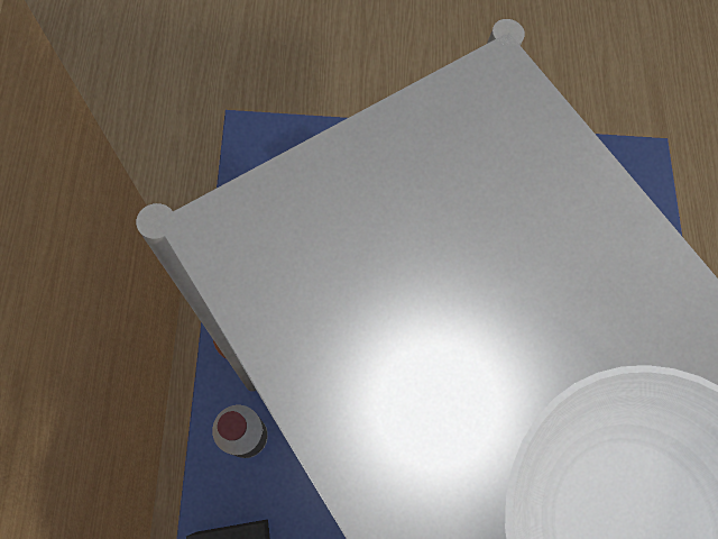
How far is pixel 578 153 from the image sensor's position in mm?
347

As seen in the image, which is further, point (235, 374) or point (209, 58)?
point (209, 58)

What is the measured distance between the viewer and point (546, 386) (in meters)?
0.30

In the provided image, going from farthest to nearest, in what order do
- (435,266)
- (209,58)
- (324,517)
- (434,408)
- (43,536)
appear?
(209,58) > (43,536) > (324,517) > (435,266) > (434,408)

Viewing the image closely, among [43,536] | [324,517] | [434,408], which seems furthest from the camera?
[43,536]

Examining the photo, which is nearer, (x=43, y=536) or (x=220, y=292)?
(x=220, y=292)

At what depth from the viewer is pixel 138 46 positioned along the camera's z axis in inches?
77.79

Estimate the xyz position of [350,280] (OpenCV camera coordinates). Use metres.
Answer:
(-0.004, 0.005, 0.314)

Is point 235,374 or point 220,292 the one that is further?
point 235,374

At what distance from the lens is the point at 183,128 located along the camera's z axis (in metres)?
1.89

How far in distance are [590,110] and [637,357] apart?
190.0 cm

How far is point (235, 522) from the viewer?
2.576 ft

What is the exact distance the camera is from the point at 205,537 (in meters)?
0.71

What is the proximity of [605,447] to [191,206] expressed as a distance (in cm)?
23.4

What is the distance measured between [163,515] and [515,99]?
1.50 metres

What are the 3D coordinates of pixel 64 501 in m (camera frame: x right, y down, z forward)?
(-0.464, 0.365, 0.984)

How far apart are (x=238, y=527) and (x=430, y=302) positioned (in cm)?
52.3

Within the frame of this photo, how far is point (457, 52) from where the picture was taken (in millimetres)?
2057

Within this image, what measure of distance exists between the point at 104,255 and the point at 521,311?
3.148 feet

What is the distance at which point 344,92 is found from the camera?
197.6 centimetres

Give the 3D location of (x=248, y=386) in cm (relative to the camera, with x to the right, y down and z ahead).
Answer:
(-14.1, 15.0, 79.8)

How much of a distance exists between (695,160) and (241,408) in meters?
1.83

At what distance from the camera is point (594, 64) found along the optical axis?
6.828 ft
